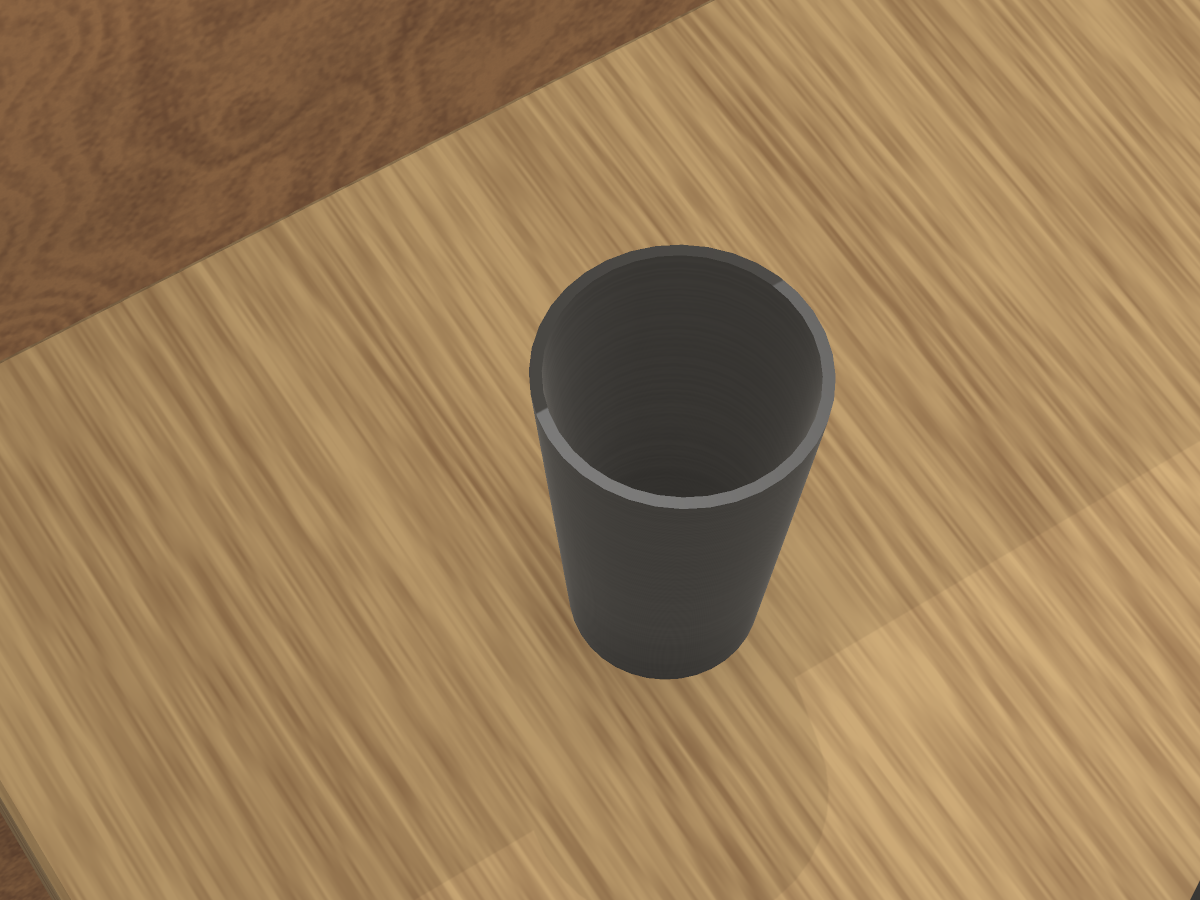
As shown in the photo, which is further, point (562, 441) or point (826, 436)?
point (826, 436)

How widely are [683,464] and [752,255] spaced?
0.292 feet

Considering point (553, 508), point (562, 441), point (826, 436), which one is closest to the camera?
point (562, 441)

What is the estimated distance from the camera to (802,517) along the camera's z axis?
0.849 metres

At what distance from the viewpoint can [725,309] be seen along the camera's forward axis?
76.8cm

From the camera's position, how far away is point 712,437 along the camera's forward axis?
0.812 m

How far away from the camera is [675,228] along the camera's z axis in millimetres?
893

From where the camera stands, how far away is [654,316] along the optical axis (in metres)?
0.773

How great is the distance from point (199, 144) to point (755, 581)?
23.3 centimetres

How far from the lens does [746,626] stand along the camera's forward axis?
81.8 centimetres

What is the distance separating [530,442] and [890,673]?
11.6cm

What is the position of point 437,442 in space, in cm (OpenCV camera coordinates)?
(-4.4, -0.2, 85.8)

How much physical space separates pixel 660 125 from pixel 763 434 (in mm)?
149

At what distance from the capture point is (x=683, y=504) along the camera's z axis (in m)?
0.722

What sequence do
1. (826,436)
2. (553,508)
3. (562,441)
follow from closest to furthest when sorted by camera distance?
(562,441)
(553,508)
(826,436)

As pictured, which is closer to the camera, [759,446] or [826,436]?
[759,446]

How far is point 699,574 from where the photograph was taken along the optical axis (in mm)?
759

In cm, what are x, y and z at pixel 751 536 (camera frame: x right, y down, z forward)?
(3.6, 2.0, 74.9)

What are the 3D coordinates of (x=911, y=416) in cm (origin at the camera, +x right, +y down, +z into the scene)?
(8.5, -0.9, 86.5)

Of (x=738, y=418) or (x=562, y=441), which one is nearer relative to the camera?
(x=562, y=441)

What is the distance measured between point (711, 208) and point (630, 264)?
5.80 inches

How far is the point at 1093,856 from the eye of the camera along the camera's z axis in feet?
2.637

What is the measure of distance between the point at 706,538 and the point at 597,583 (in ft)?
0.166
